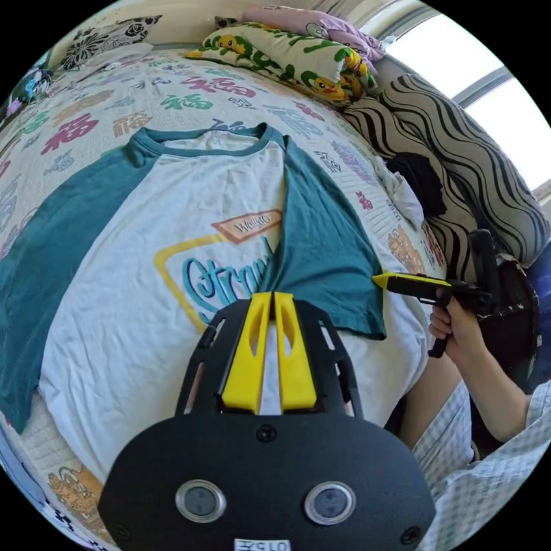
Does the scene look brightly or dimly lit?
Brightly lit, with daylight from a window.

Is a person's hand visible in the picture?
Yes, on the right side.

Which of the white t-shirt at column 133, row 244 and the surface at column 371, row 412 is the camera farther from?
the surface at column 371, row 412

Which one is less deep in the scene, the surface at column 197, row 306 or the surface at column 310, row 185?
the surface at column 197, row 306

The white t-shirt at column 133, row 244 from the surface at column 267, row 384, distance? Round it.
19 cm

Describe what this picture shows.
A white shirt with green sleeves is spread out on a patterned bed, with a black and yellow gripper in the foreground and a person's hand holding a similar tool at the right.

